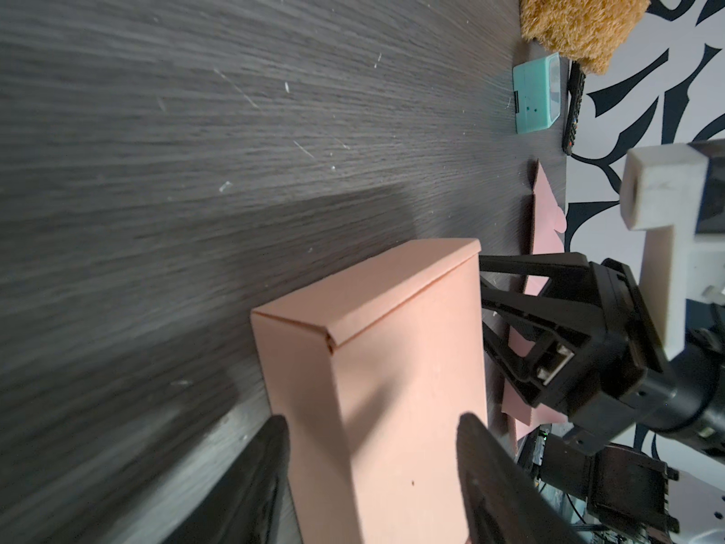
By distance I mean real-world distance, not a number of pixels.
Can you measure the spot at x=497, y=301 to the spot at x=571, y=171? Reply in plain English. The direct distance between the spot at x=497, y=301 and the spot at x=571, y=171 works out to 56.4 centimeters.
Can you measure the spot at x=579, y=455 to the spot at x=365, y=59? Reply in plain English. The direct distance between the spot at x=579, y=455 and the spot at x=365, y=59 works out to 50.5 centimeters.
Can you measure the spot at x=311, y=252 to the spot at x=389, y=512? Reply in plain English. The direct distance between the spot at x=311, y=252 and the spot at x=389, y=512 works out to 9.1 centimeters.
